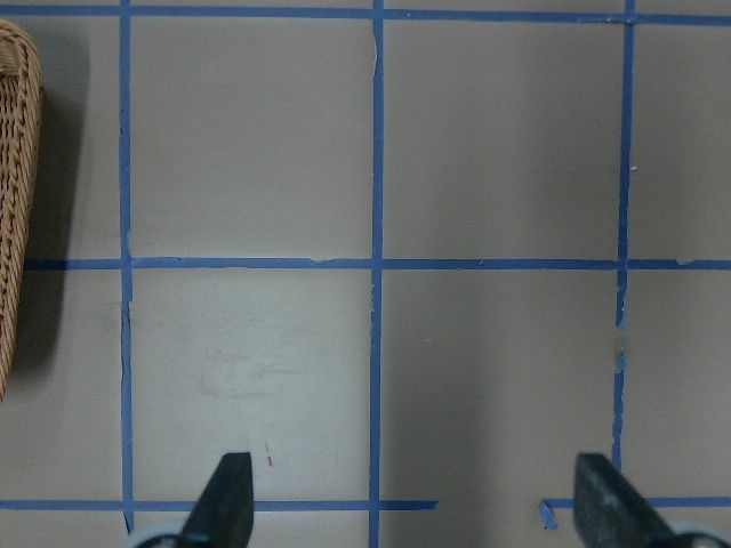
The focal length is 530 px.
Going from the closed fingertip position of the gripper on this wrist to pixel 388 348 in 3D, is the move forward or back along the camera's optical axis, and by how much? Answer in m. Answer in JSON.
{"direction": "forward", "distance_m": 0.355}

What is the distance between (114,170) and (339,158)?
0.700 ft

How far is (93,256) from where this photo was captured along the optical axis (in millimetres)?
504

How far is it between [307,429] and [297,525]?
0.10 meters

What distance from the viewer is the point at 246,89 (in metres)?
0.50

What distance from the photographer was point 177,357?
0.51 metres

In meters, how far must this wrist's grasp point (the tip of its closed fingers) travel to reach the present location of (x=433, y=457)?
0.38

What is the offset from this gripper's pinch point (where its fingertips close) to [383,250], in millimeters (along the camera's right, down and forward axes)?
(2, -82, 352)

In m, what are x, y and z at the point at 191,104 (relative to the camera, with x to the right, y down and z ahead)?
(-0.168, -0.163, 0.502)

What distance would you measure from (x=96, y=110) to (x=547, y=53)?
17.05 inches

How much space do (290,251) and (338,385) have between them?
138 mm

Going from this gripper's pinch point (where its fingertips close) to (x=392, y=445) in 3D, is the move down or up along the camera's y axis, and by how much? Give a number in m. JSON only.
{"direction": "down", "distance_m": 0.109}

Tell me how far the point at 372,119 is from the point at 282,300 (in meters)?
0.20

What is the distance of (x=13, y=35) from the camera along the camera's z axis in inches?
16.79

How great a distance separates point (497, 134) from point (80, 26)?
1.336 ft

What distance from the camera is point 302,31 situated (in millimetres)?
502

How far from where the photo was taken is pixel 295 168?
507 mm

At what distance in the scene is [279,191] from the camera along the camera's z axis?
0.51m

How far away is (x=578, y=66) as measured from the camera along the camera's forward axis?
0.51m

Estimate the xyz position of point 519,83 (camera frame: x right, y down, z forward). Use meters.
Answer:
(0.145, -0.185, 0.509)

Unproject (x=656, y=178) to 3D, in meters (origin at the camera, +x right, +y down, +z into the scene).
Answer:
(0.281, -0.095, 0.516)

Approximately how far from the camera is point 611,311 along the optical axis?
20.46 inches
